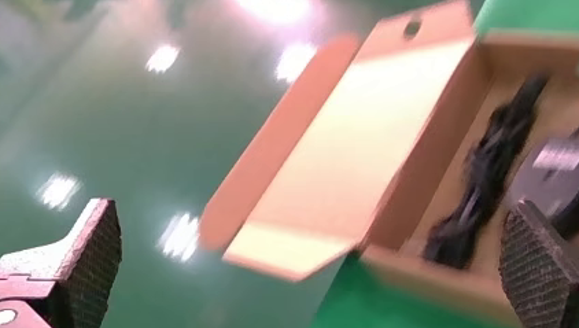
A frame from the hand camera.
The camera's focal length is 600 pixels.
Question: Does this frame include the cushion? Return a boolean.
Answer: False

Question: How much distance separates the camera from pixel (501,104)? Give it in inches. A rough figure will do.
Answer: ~21 inches.

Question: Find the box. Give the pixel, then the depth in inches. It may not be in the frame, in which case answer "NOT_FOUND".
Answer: (461,279), 17 inches

